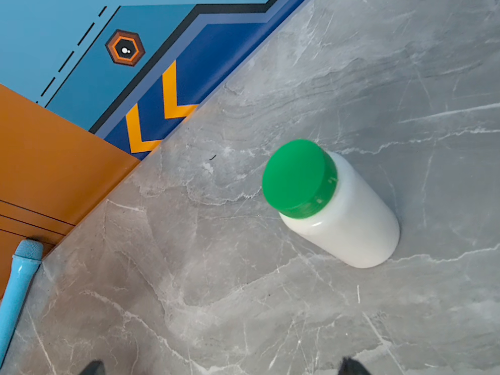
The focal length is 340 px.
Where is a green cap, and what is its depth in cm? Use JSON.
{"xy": [299, 184], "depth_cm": 18.0}
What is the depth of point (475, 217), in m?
0.212
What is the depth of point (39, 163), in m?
0.525
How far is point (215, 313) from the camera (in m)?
0.324
